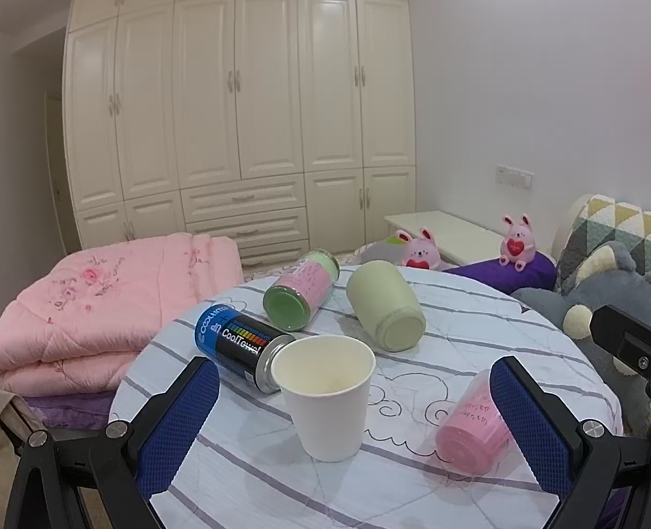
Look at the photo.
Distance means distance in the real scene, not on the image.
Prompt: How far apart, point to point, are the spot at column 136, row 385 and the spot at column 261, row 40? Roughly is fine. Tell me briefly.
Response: approx 202 centimeters

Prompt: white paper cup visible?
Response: Yes.

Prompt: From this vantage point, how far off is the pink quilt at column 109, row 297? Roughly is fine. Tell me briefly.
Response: Looks like 87 centimeters.

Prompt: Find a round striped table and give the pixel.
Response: column 306, row 511

